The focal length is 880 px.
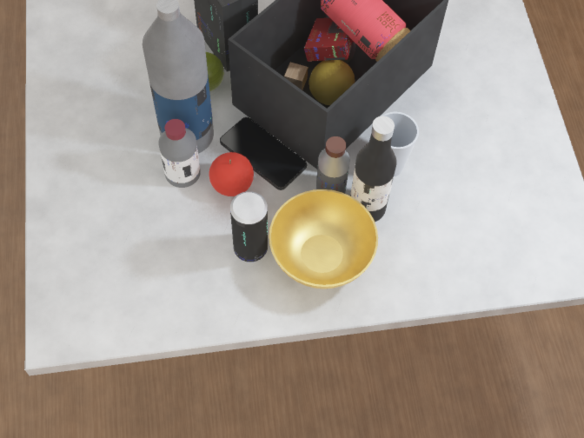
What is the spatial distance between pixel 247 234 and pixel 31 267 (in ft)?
1.122

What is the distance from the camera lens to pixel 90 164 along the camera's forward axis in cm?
143.5

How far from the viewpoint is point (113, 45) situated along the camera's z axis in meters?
1.551

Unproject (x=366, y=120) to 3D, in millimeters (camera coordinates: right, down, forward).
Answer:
(123, -163, 1449)

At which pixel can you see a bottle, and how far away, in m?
(375, 169), 1.261 m

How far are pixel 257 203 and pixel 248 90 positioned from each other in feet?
0.812

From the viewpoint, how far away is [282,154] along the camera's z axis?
4.733 ft

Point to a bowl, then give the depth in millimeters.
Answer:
(323, 238), 1375 millimeters

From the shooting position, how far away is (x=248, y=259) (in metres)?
1.344

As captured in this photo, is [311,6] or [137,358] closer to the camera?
[137,358]

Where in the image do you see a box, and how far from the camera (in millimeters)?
(328,42), 1421 millimeters

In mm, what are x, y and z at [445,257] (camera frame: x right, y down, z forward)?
(240, 61, 1368)

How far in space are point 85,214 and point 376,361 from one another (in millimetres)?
835

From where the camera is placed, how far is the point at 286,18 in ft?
4.738

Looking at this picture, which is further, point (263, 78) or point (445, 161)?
point (445, 161)

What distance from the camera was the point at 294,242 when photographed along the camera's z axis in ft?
4.483

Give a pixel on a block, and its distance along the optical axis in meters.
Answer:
[296,75], 1.487 meters

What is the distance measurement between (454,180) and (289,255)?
1.004 ft

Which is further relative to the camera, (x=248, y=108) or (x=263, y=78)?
(x=248, y=108)

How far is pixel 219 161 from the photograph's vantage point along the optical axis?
4.502ft

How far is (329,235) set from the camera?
4.521ft
